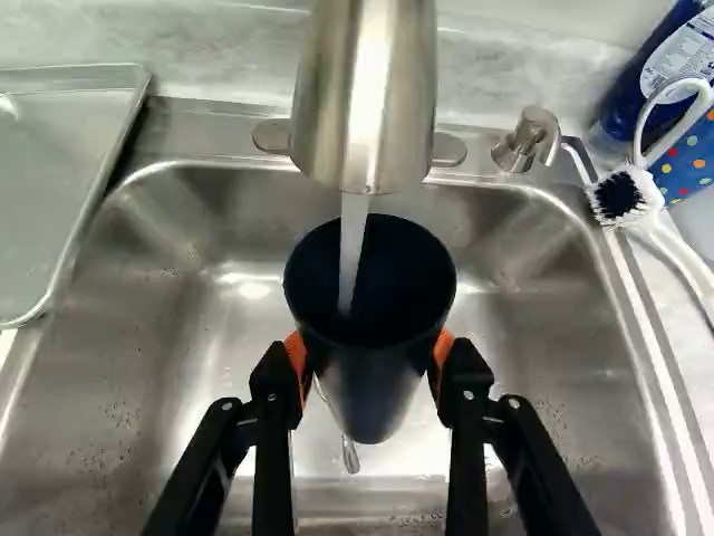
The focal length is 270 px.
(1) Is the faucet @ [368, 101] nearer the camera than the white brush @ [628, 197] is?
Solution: Yes.
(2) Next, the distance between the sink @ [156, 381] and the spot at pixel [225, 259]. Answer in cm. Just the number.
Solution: 19.0
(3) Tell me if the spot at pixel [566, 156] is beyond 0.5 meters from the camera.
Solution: No.
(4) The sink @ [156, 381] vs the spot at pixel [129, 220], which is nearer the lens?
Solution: spot at pixel [129, 220]
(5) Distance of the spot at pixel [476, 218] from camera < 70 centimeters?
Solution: Yes.
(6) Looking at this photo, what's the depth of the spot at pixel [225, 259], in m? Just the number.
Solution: 0.427
